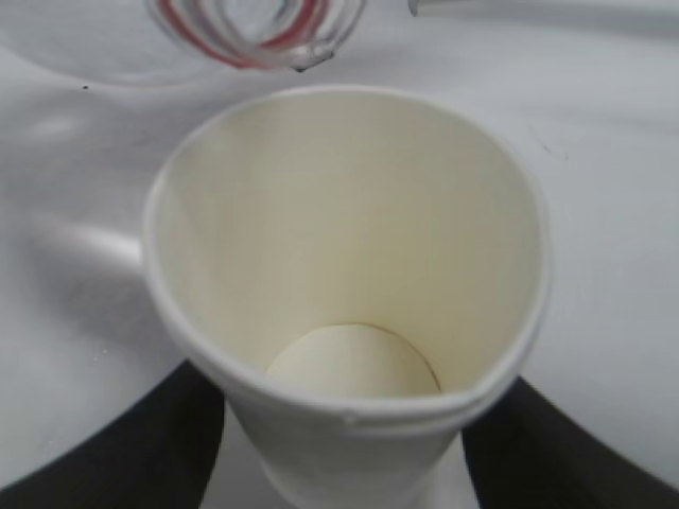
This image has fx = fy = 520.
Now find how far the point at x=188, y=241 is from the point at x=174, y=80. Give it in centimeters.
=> about 23.9 cm
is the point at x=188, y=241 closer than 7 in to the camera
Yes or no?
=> yes
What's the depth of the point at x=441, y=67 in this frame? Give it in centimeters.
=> about 30.9 cm
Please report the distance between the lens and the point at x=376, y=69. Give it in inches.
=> about 12.2 in
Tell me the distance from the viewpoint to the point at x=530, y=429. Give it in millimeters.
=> about 86 mm
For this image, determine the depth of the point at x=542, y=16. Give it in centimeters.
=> about 35.2 cm
